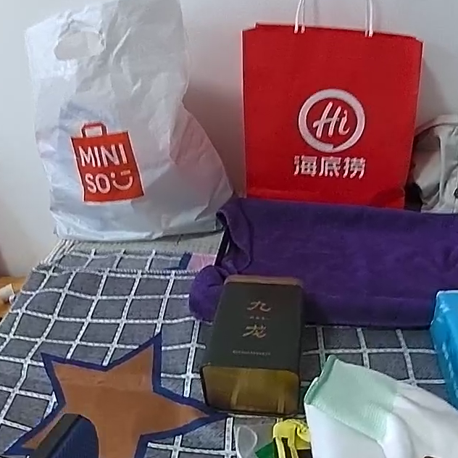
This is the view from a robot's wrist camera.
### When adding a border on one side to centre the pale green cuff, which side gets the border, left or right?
right

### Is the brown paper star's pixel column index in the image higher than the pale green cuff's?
no

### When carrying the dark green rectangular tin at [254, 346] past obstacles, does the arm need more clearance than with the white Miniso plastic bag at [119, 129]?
no

